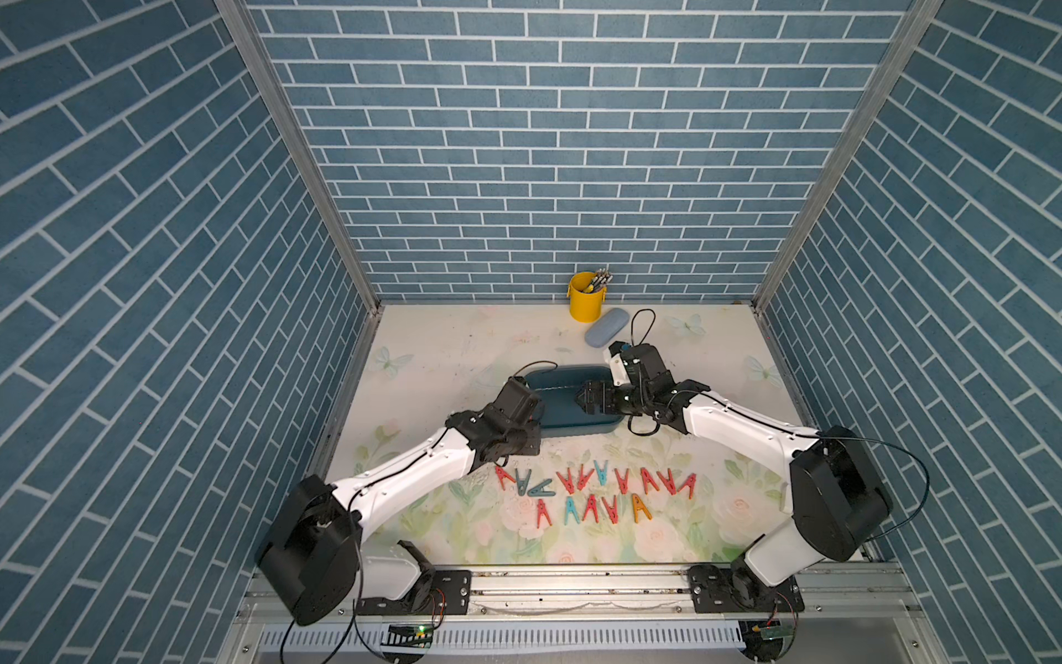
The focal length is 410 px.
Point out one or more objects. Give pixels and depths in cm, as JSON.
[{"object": "orange clothespin in box", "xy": [636, 502], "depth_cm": 85.1}, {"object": "pens in bucket", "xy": [602, 277], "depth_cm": 105.9}, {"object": "yellow metal bucket", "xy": [585, 307], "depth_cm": 116.0}]
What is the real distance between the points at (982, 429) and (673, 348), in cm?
61.1
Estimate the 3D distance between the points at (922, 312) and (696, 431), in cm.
48.9
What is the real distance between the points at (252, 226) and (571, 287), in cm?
72.3
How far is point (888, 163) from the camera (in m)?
0.806
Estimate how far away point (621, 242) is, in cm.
110.8
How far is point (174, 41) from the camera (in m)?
0.604
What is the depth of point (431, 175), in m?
0.955
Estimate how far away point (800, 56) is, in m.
0.782
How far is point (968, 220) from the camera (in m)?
0.651
